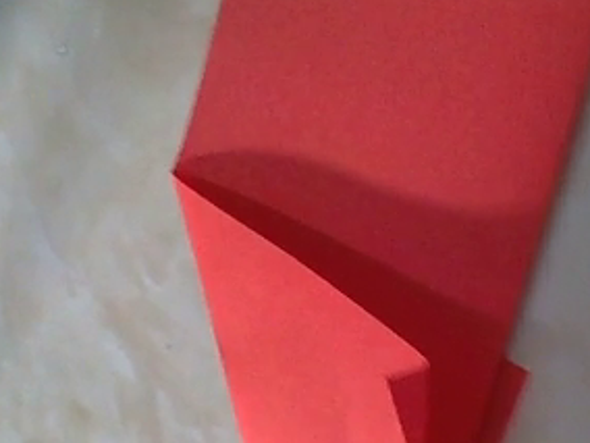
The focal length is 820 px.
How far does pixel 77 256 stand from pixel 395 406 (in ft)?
0.392

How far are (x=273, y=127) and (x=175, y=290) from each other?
0.156ft

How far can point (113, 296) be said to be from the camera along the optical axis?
22.0 cm

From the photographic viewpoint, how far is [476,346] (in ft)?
0.458

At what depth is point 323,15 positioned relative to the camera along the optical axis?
0.576 feet

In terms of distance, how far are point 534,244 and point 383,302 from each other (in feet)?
0.104

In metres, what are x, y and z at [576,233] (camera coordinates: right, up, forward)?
(0.046, -0.002, 0.130)

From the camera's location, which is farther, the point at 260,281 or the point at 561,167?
the point at 260,281

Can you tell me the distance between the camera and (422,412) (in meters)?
0.138

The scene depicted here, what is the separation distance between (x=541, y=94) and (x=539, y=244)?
2.5 centimetres

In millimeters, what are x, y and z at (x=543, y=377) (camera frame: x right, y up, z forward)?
(42, -26, 132)

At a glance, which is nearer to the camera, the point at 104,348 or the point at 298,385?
the point at 298,385

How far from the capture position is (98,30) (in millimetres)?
234

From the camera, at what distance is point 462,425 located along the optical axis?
13.6cm

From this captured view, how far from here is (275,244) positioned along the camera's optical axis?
0.174m

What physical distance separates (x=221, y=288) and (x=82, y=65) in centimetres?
8.6

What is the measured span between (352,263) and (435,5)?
0.167ft

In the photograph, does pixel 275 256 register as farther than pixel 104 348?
No

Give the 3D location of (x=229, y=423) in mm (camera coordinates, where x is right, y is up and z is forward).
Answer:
(-15, -45, 185)

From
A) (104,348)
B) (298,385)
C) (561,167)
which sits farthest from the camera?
(104,348)

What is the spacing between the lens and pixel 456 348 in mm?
141

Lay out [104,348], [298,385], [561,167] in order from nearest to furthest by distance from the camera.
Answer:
[561,167] → [298,385] → [104,348]

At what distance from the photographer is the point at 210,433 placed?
0.189 meters
